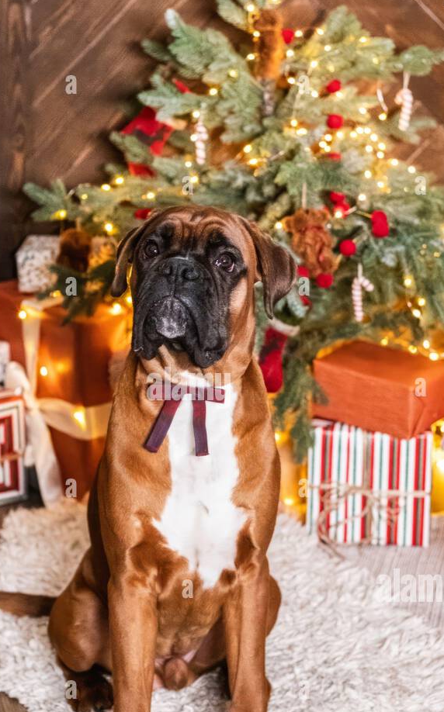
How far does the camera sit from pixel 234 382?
2.43m

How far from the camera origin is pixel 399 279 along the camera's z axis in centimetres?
367

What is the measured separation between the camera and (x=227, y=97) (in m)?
3.81

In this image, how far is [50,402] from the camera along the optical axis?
4039 millimetres

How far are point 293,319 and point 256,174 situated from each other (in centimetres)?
44

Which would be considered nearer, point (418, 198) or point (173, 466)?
point (173, 466)

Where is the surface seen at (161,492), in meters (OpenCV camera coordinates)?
(-0.12, 0.26, 2.38)

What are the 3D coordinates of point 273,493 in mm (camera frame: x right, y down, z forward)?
(102, 272, 2479)

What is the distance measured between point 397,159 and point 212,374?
2.13 m

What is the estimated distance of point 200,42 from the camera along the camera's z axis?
3.86 metres

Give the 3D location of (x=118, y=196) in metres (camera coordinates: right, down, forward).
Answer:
(-0.32, -0.49, 3.89)

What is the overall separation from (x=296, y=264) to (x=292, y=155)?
1.31 m

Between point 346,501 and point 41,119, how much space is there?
5.85ft

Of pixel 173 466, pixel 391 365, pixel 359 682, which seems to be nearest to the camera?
pixel 173 466

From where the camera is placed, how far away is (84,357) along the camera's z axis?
3.91m

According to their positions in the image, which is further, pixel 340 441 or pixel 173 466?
pixel 340 441

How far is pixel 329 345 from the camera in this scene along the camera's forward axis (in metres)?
3.76

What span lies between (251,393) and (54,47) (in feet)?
7.71

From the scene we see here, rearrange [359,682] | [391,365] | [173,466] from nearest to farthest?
[173,466], [359,682], [391,365]

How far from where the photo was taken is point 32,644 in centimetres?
304

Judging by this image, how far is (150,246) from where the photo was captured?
2.43 meters

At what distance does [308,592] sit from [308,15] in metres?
1.99
